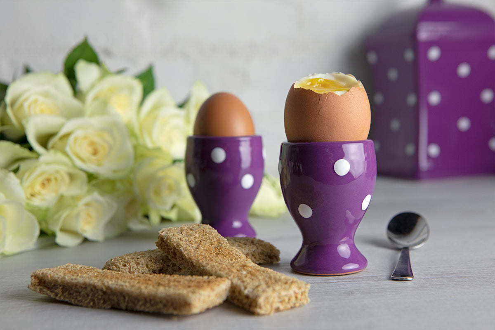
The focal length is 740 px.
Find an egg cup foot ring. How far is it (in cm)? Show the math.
Location: (329, 259)
Edges: (290, 262), (366, 259)
Span in the image = sqrt((366 - 290)^2 + (262 - 259)^2) = 76 px
Real span ≈ 4.0 cm
Depth = focal length * real span / span in the image = 740 * 4.0 / 76 = 38.9 cm
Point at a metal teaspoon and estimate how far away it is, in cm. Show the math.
Location: (406, 240)
Edges: (401, 279), (410, 212)
Span in the image = sqrt((410 - 401)^2 + (279 - 212)^2) = 68 px
Real span ≈ 4.2 cm
Depth = focal length * real span / span in the image = 740 * 4.2 / 68 = 45.7 cm
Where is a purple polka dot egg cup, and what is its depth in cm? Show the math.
Location: (328, 201)
Edges: (327, 142), (328, 275)
Span in the image = sqrt((328 - 327)^2 + (275 - 142)^2) = 133 px
Real span ≈ 6.9 cm
Depth = focal length * real span / span in the image = 740 * 6.9 / 133 = 38.4 cm
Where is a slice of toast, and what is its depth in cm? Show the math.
Location: (130, 289)
Edges: (31, 281), (225, 296)
Span in the image = sqrt((225 - 31)^2 + (296 - 281)^2) = 195 px
Real span ≈ 9.0 cm
Depth = focal length * real span / span in the image = 740 * 9.0 / 195 = 34.2 cm
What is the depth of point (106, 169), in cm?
48.4
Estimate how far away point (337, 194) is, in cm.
38.3
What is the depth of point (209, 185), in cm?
45.8
